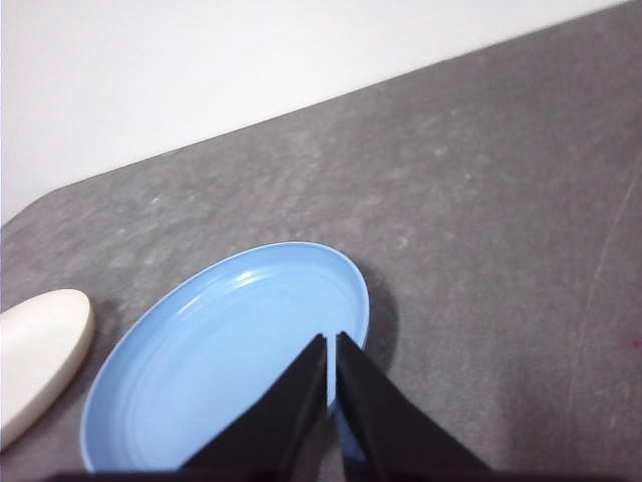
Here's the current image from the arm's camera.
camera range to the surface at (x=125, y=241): 572 mm
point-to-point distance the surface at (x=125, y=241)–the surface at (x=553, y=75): 533 mm
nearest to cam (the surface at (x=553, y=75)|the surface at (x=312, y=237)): the surface at (x=312, y=237)
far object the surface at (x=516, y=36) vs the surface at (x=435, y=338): the surface at (x=516, y=36)
